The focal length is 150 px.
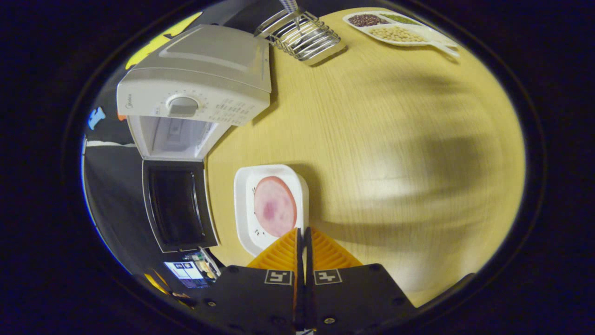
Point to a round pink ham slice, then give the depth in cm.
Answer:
(275,206), 17.3 cm

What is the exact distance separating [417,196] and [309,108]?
152 millimetres

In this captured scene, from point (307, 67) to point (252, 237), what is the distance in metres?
0.306

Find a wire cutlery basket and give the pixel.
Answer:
(302,34)

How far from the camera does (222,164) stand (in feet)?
1.126

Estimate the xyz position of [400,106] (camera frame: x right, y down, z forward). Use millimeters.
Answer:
(88, -63, 96)

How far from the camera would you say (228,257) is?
38.6 centimetres

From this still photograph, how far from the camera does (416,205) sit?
92 mm

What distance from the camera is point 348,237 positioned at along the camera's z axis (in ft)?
0.436

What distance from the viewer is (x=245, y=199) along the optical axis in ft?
0.752

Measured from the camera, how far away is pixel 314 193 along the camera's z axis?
0.532 ft

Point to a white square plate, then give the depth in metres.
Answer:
(244, 204), 0.228 metres

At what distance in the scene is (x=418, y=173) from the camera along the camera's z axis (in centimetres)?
9.2

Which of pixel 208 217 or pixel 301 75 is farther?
pixel 208 217

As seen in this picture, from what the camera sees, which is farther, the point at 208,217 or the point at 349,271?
the point at 208,217

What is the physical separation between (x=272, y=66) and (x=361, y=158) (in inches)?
9.96

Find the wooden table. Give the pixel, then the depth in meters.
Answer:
[381, 139], 0.112 meters

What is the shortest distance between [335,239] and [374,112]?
15.0cm

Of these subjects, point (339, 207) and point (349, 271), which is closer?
point (349, 271)

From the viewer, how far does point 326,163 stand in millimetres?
151

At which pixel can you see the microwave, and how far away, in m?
[195,88], 0.108 m

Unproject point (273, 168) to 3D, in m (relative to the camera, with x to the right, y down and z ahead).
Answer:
(-0.029, -0.003, 0.167)
